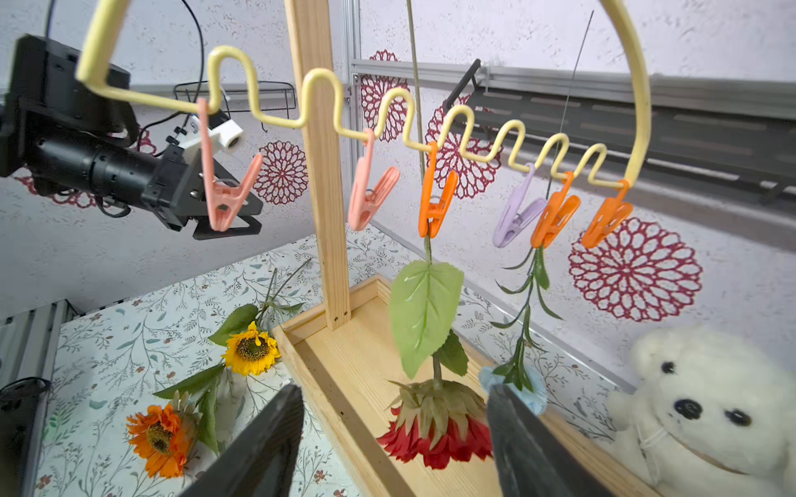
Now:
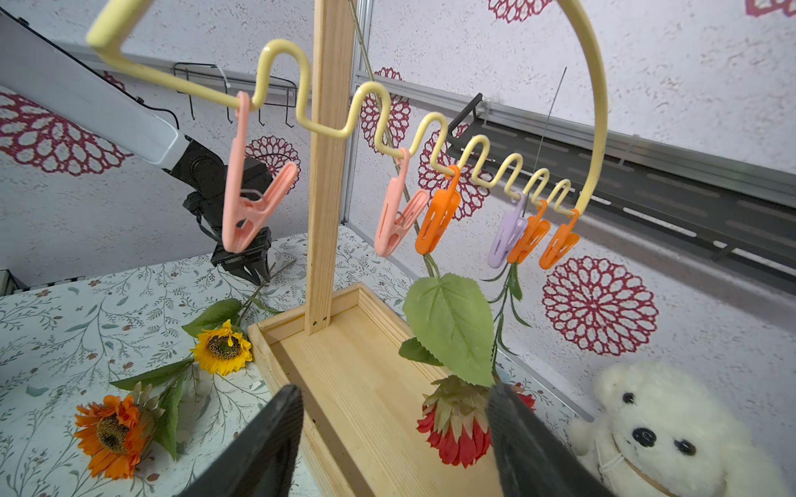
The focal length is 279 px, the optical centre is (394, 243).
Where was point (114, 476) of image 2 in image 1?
[167, 475]
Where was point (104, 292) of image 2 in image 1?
[146, 310]
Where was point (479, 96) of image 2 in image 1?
[477, 62]
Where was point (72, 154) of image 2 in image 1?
hidden
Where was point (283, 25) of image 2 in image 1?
[272, 28]
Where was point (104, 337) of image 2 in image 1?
[149, 351]
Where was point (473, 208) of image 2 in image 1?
[485, 182]
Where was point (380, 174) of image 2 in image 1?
[388, 162]
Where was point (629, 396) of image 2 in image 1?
[669, 366]
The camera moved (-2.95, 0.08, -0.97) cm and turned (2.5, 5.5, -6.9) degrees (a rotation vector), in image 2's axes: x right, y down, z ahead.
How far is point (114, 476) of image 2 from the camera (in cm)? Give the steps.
In image 1: (167, 475)
Lens distortion: small, but non-square pixels can throw off triangulation
Depth ≈ 31.6 cm
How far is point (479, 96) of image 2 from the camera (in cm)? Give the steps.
In image 1: (477, 62)
Lens distortion: small, but non-square pixels can throw off triangulation
Depth ≈ 52.0 cm
